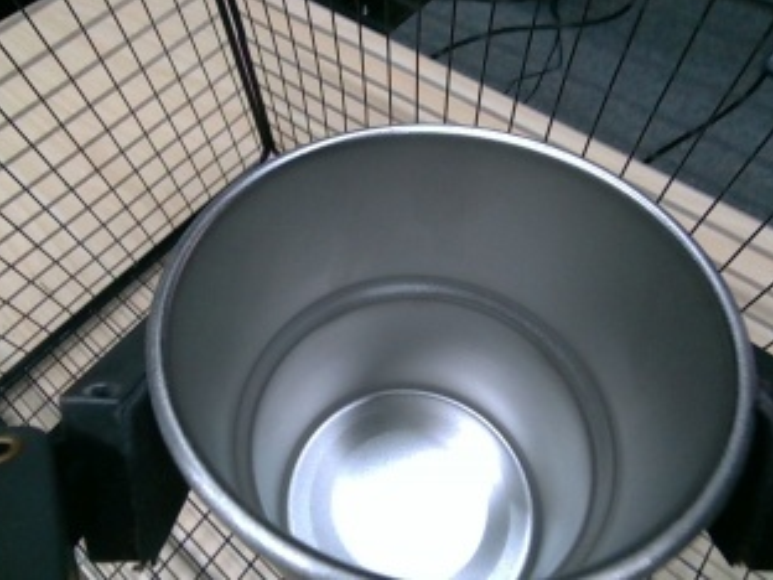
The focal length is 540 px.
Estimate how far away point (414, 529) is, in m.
0.10
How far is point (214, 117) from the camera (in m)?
0.34
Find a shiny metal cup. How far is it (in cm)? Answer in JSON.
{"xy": [447, 345], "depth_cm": 11.0}
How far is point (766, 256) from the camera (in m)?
0.26
